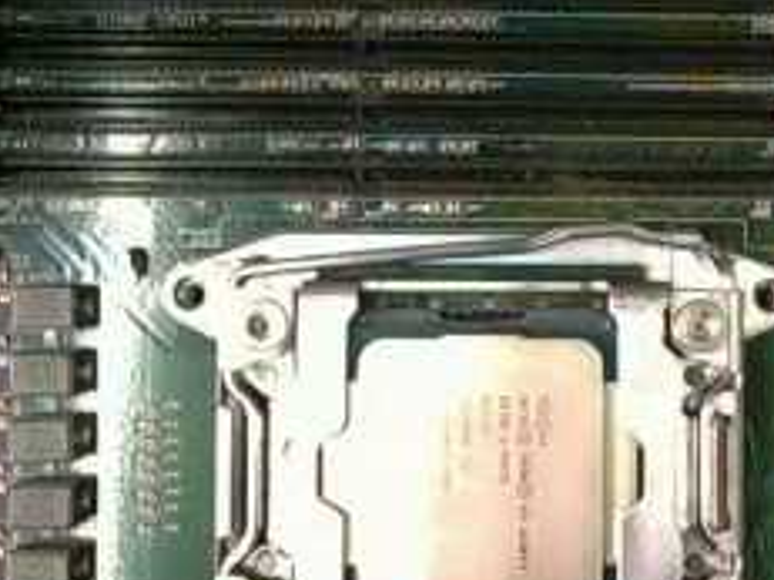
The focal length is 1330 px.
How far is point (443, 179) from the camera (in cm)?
21.5
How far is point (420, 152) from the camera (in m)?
0.22
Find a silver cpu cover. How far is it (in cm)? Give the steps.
Location: (480, 434)
Edge pixels: (219, 467), (738, 467)
Apparent span = 738 - 219 = 519 px
Physical span ≈ 8.2 cm
Distance from the camera = focal length · physical span / apparent span = 1330 · 8.2 / 519 = 21.0 cm
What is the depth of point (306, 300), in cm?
20.9
